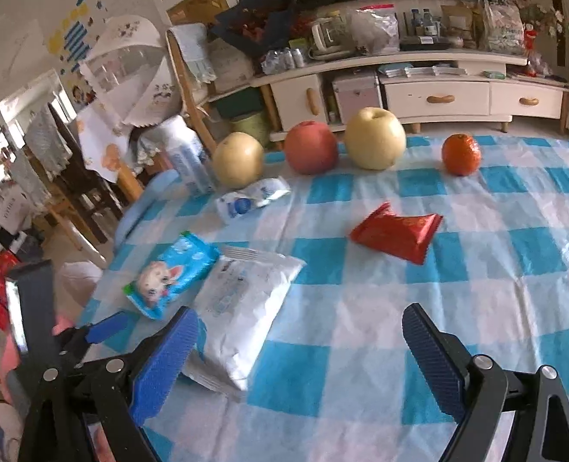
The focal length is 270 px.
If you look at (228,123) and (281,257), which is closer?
(281,257)

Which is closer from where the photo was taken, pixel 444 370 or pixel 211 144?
pixel 444 370

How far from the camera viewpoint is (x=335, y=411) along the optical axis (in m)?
0.15

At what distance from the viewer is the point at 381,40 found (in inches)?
35.87

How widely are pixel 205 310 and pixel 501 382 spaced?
0.691ft

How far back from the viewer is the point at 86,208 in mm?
1366

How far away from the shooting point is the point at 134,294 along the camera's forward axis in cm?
26.6

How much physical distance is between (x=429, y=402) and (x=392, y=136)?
0.28 meters

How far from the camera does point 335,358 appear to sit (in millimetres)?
177

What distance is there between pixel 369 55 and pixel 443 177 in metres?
1.05

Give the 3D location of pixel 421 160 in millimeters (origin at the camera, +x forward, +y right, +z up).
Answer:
(309, 180, 95)

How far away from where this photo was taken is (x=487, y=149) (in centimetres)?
28.2

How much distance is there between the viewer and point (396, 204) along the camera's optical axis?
268 mm

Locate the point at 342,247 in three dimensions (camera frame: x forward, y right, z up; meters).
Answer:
(0.252, 0.056, -0.016)

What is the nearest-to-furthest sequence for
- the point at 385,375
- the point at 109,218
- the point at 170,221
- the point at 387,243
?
the point at 385,375
the point at 387,243
the point at 170,221
the point at 109,218

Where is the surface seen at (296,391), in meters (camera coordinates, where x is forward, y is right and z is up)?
(0.167, 0.007, -0.116)

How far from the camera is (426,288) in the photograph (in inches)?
7.46

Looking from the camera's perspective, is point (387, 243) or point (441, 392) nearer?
point (441, 392)

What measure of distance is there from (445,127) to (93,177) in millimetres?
1886

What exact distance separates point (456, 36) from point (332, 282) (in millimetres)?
1474

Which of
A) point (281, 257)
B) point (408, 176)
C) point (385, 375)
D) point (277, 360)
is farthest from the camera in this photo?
point (408, 176)

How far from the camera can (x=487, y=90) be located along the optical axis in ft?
2.87

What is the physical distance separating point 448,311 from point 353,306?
3.05 inches
